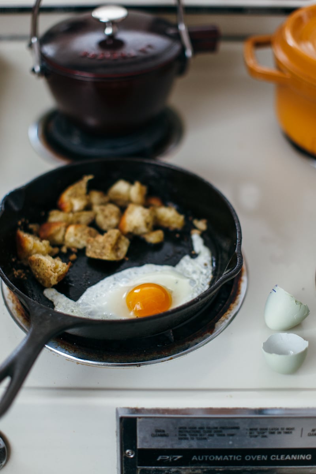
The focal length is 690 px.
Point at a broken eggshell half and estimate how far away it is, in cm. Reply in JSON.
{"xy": [284, 352], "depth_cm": 61.4}
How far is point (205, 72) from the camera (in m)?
0.98
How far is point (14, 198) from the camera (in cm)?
69.7
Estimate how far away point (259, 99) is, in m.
0.93
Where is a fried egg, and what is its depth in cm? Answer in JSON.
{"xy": [142, 289], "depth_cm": 65.3}
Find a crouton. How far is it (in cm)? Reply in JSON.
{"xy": [71, 216], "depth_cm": 73.4}
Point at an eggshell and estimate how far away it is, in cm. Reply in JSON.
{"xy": [284, 310], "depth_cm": 61.9}
